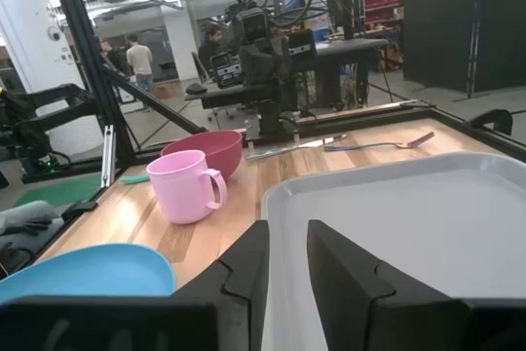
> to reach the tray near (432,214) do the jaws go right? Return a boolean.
True
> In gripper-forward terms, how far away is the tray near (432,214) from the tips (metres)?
0.248 metres.
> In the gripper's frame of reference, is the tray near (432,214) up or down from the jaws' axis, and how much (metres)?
Down: 0.122 metres.
